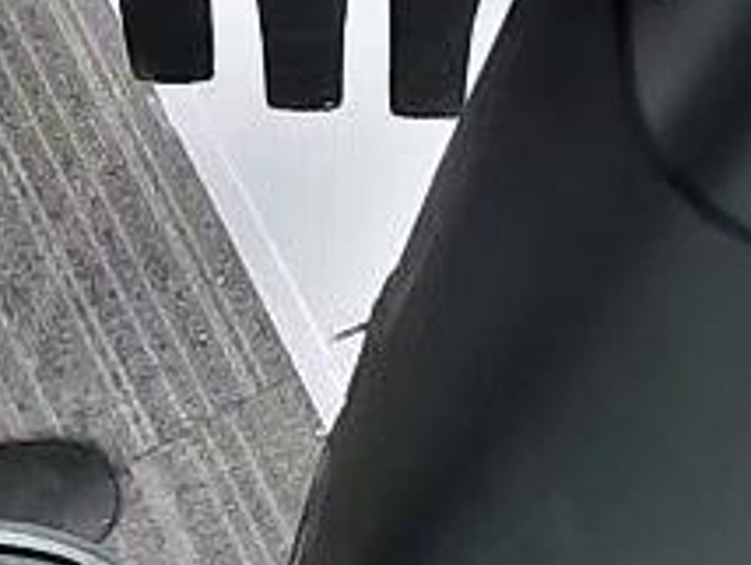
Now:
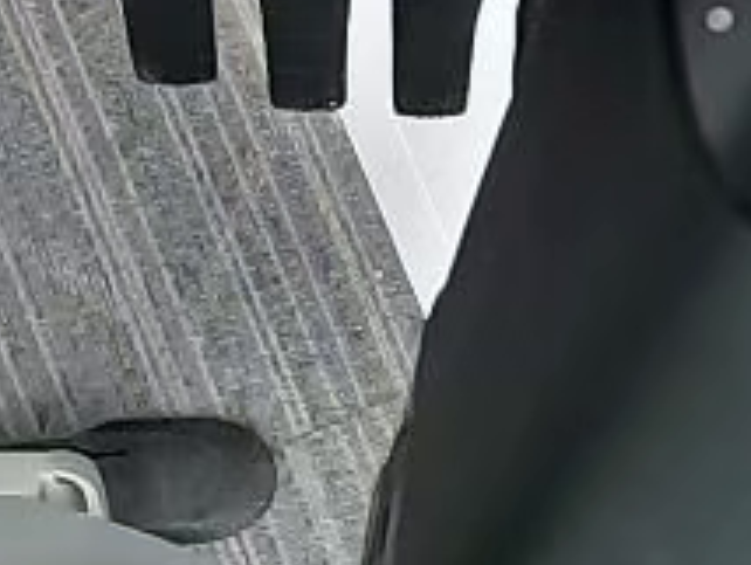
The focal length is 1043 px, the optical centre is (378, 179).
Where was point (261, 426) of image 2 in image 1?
[104, 444]
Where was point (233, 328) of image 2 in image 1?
[68, 347]
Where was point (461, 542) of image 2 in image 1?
on the gripper
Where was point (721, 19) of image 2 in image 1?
moved
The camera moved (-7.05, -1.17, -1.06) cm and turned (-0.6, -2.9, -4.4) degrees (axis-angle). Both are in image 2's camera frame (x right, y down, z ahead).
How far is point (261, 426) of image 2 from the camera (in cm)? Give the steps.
Same point in image 1: (104, 444)
Lens distortion: small
Without the rotation = (104, 444) rotated by (0.6, 2.9, 4.4) degrees = (142, 410)
Parallax in x = 142 - 261 = -119 px
Pixels from centre = 142 - 378 = -236 px
Depth = (focal length * move right - pixels from centre * move ahead) / parallax = (1043 * (-7.05) - (-236) * (-1.06)) / (-119) = (-7353.15 - 250.16) / (-119) = -7603.31 / (-119) = 63.9 cm
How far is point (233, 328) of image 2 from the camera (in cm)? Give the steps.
Same point in image 1: (68, 347)
Lens distortion: small
Without the rotation = (68, 347) rotated by (0.6, 2.9, 4.4) degrees = (114, 312)
Parallax in x = 114 - 233 = -119 px
Pixels from centre = 114 - 378 = -264 px
Depth = (focal length * move right - pixels from centre * move ahead) / parallax = (1043 * (-7.05) - (-264) * (-1.06)) / (-119) = (-7353.15 - 279.84) / (-119) = -7632.99 / (-119) = 64.1 cm
